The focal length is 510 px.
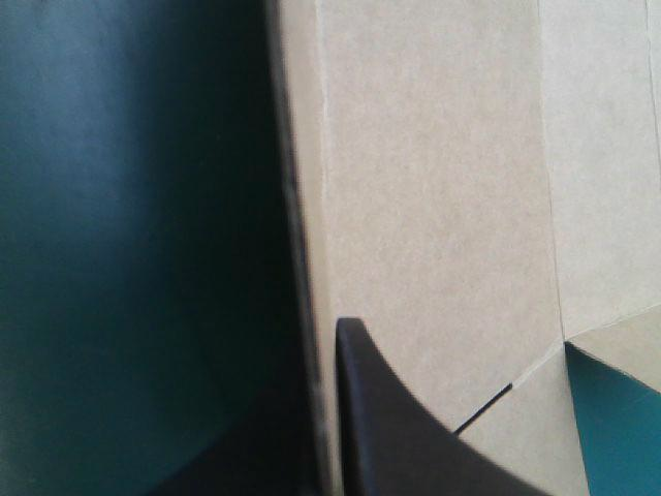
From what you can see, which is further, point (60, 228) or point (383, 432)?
point (60, 228)

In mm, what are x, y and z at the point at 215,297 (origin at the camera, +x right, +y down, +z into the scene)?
(-50, 33, 229)

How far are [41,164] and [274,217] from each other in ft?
0.32

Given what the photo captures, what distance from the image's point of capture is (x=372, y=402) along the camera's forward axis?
8.1 cm

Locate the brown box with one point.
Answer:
(434, 207)

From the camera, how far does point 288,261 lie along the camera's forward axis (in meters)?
0.24

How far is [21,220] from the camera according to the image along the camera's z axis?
20.1 centimetres

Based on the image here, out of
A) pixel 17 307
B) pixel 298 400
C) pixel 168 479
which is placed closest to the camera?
pixel 168 479

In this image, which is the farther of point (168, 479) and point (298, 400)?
point (298, 400)

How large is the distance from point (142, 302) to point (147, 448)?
0.06 m

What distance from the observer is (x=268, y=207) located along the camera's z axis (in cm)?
24.0

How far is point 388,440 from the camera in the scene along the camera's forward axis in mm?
70

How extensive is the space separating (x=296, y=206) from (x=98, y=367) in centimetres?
10.9

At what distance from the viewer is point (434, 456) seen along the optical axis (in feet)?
0.22

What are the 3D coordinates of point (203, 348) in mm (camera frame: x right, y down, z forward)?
(-54, 56, 227)

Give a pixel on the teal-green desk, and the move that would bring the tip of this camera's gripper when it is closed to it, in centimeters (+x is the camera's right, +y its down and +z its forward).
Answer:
(124,207), offset (-8.6, -3.8, 9.5)

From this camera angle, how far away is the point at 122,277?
21.4 centimetres

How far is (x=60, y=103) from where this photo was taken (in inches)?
8.11

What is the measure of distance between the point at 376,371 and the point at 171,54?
18.2 cm
